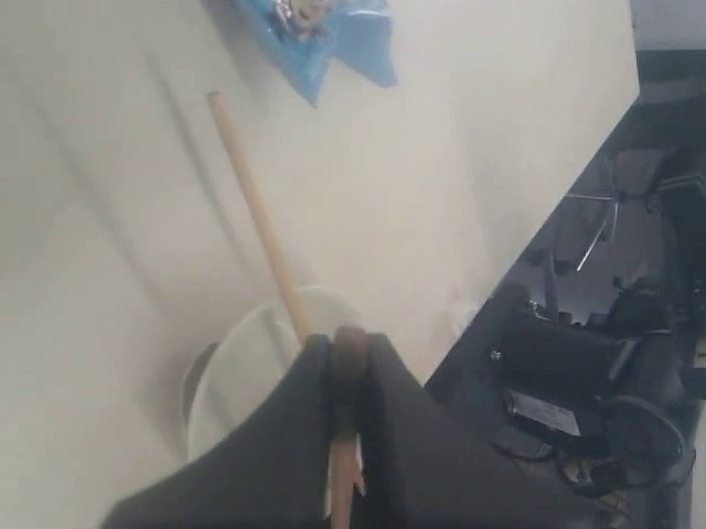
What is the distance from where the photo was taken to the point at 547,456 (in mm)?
528

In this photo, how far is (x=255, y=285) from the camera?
323 millimetres

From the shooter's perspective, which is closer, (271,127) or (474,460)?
(474,460)

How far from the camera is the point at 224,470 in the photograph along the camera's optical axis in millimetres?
65

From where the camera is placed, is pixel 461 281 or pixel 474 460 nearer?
pixel 474 460

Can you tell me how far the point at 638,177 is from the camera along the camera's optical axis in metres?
2.317

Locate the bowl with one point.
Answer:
(237, 365)

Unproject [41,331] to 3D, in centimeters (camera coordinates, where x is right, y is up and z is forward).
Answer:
(-13.7, -4.0, 24.2)

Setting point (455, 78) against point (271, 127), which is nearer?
point (271, 127)

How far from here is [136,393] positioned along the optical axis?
0.908 ft

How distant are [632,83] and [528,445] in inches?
19.94

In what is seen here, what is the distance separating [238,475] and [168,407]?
249 millimetres

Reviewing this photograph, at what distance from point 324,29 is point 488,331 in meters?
0.319

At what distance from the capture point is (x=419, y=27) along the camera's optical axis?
0.412 meters

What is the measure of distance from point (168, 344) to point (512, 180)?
0.371m

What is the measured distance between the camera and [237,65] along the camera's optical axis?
0.301 meters

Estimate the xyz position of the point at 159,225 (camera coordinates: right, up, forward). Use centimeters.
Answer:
(-9.8, 0.8, 27.7)

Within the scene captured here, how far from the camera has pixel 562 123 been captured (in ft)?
1.971
